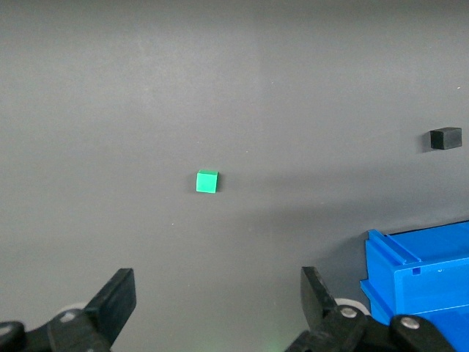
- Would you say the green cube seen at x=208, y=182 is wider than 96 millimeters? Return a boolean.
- False
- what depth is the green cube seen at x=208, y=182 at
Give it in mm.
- 543 millimeters
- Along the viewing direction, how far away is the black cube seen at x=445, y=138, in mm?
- 531 millimeters
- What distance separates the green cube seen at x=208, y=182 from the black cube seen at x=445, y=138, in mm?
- 455 millimeters
